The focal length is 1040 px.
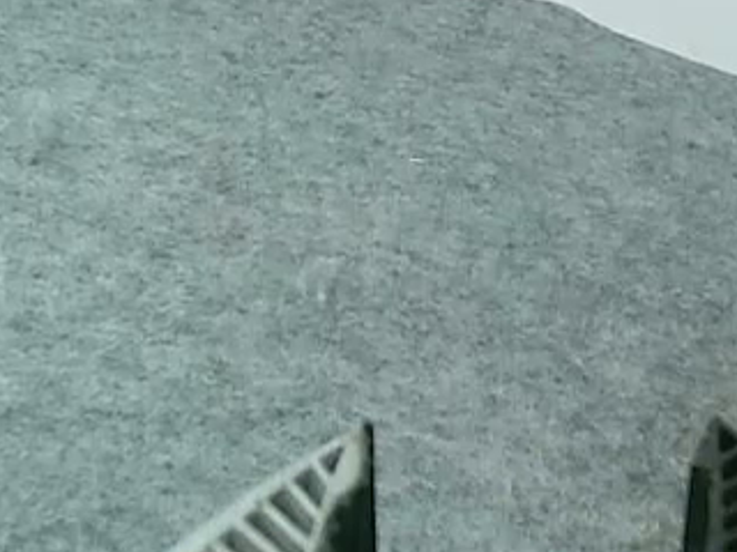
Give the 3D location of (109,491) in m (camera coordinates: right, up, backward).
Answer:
(-0.059, -0.049, -0.246)

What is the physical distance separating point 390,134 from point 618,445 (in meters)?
0.147

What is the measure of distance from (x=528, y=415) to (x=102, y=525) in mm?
112

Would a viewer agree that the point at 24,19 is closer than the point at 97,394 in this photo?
No

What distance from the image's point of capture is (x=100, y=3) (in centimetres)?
40.6

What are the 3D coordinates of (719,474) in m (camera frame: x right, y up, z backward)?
(0.039, -0.022, -0.112)

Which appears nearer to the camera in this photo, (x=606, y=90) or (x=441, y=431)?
(x=441, y=431)

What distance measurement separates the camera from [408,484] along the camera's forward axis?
258 mm

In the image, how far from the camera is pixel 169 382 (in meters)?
0.273

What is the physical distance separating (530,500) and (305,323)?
3.20 inches

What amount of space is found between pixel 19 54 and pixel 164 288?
0.409 feet

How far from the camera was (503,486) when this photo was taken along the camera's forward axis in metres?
0.262

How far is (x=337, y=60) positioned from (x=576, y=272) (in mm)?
134

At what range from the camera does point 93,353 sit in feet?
0.908

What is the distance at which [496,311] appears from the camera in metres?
0.310

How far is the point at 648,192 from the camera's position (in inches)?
14.58

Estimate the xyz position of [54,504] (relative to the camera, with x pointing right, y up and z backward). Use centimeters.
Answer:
(-6.9, -5.1, -24.2)

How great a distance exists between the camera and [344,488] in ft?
0.372

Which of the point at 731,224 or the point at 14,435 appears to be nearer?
the point at 14,435

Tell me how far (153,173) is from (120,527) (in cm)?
13.0

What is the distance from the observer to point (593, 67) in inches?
16.92
